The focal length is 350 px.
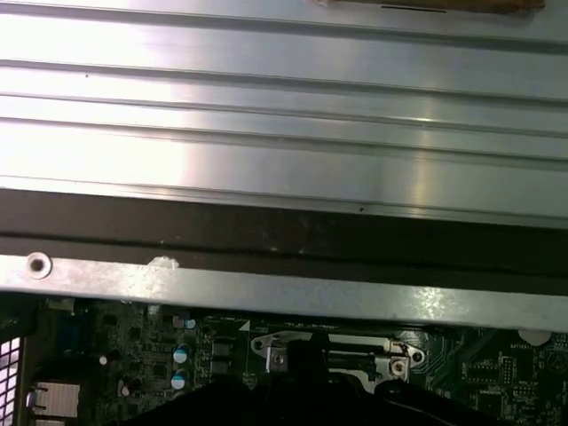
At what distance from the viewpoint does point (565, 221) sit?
233 mm

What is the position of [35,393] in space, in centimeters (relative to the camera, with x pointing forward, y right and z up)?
(18.0, -12.8, -9.1)

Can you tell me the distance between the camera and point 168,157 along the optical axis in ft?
0.78

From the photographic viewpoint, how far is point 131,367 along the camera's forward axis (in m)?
0.21

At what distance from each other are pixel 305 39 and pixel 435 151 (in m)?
0.12

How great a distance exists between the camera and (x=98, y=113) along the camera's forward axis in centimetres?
23.1

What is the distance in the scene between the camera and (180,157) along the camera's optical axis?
23.8 cm

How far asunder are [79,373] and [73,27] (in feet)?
0.72

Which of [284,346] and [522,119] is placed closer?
[284,346]

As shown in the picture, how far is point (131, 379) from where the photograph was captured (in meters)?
0.21

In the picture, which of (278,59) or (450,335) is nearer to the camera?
(450,335)

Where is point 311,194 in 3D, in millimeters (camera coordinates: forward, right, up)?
(237, 19, 15)

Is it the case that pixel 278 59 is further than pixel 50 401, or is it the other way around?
pixel 278 59

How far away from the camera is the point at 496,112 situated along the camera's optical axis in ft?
0.77

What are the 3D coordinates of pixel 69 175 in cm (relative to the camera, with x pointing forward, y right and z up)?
(23.1, -14.1, 2.8)

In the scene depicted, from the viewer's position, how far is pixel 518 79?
0.759 feet

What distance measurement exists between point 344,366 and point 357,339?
17 mm

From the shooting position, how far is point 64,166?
0.760 feet

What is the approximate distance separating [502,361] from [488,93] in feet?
0.56

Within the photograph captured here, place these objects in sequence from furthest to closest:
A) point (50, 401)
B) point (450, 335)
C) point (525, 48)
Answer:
point (525, 48) > point (450, 335) > point (50, 401)

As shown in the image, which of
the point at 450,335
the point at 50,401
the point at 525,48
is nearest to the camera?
the point at 50,401

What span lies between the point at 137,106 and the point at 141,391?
0.18 meters

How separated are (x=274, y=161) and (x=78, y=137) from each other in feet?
0.43
